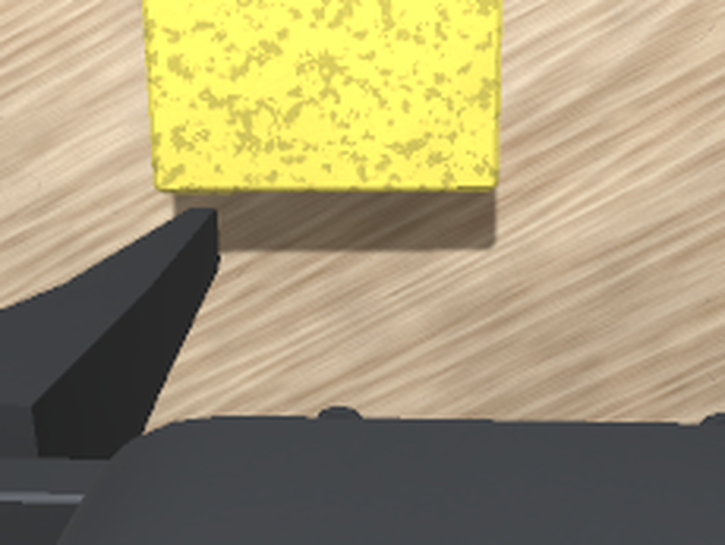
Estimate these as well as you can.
How far off is the spot at pixel (723, 7) from the sponge @ (323, 77)? 13.6 cm
Give me the depth of the sponge @ (323, 77). 23.9 cm
I'm trying to figure out if the spot at pixel (200, 376) or the spot at pixel (723, 7) is closer to the camera. Which? the spot at pixel (723, 7)
